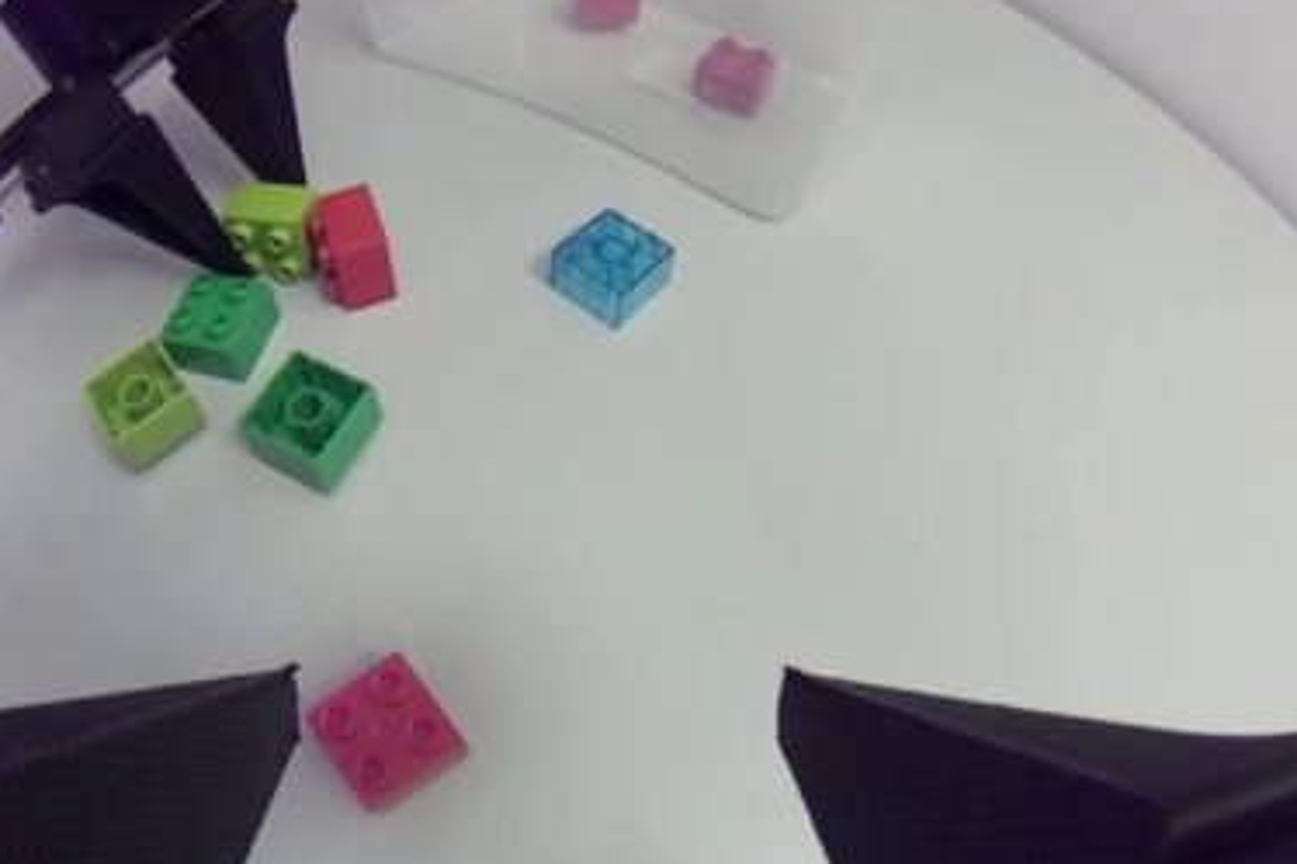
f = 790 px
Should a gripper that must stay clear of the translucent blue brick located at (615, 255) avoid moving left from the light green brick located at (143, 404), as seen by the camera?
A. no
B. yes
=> A. no
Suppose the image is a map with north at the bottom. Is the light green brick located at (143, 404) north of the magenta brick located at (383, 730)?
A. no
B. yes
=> A. no
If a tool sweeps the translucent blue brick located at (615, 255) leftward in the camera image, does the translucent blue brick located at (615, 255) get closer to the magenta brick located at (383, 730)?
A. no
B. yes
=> B. yes
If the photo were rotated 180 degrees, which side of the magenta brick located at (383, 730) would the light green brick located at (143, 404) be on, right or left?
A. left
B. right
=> B. right
